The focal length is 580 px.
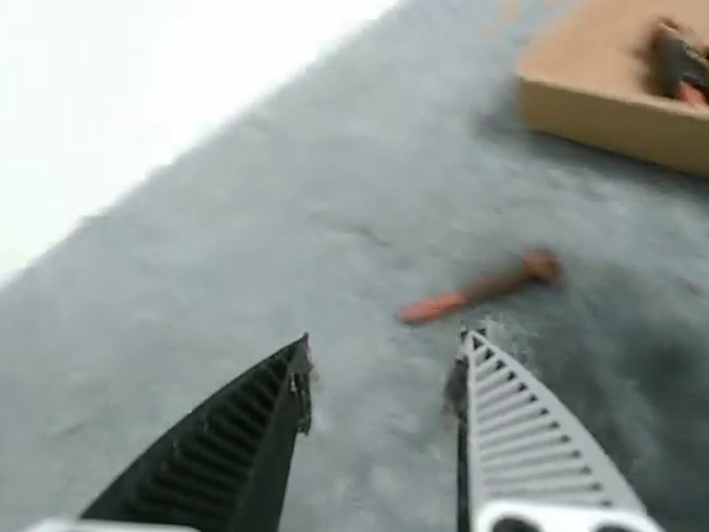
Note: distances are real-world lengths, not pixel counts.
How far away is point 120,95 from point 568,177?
30.6 cm

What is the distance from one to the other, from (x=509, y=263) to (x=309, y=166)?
154 mm

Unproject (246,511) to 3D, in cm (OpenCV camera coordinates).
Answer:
(-1.6, 3.6, 8.6)

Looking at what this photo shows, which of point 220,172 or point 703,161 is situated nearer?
point 703,161

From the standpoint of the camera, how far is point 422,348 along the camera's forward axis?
272mm

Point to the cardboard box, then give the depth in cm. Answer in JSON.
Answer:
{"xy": [621, 119], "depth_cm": 28.0}

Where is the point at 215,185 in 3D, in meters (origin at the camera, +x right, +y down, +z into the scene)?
(-0.096, -0.056, 0.400)

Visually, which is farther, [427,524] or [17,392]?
[17,392]

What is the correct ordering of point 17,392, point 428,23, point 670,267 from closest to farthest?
point 670,267 < point 17,392 < point 428,23

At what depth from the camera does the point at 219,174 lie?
0.407 meters

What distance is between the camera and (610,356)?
241 mm

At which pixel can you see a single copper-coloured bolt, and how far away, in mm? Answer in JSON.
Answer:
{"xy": [479, 289], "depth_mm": 273}

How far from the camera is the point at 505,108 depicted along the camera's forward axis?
13.61 inches

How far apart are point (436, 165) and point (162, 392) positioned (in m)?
0.199

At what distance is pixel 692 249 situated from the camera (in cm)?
25.5

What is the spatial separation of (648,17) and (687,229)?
0.156 m

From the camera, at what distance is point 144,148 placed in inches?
17.38

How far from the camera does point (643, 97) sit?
0.264m

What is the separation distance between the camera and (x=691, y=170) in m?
0.276
